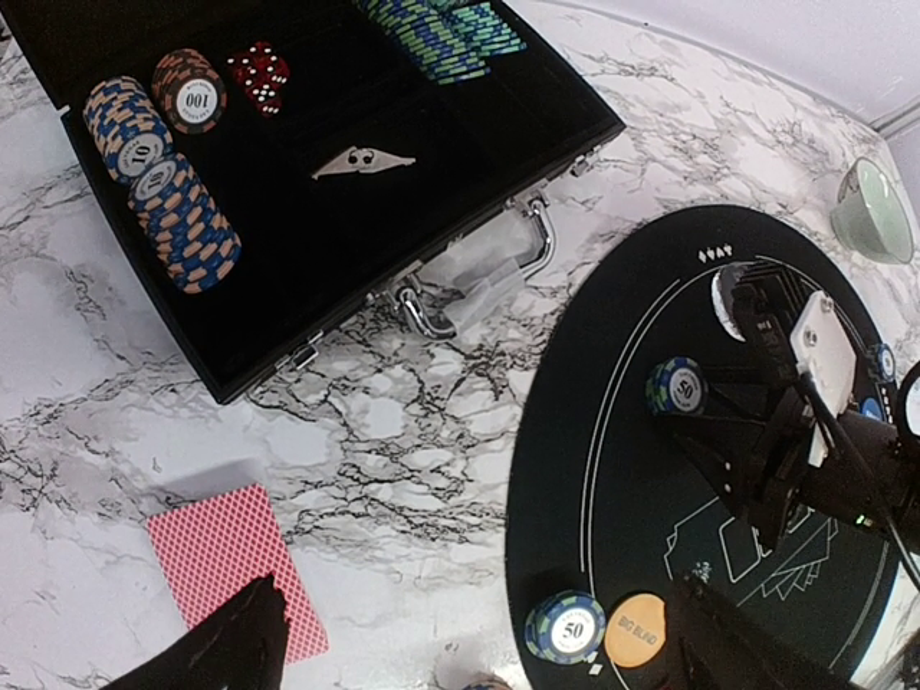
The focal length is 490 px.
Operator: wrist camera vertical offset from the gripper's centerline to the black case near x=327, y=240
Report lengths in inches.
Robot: Nudge it 1.7 inches up.
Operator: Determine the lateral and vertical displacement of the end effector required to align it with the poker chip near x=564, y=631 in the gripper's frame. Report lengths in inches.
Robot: It's 1.9 inches right and 5.4 inches down in the gripper's frame.
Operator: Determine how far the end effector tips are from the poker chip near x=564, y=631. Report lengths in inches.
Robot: About 6.6 inches from the poker chip near x=564, y=631.
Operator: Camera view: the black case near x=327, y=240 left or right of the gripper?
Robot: My answer: left.
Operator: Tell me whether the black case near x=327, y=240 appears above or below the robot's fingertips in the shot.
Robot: In the shot, the black case near x=327, y=240 is above the robot's fingertips.
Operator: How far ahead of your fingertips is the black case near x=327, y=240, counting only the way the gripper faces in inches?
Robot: I'd say 6.8 inches.
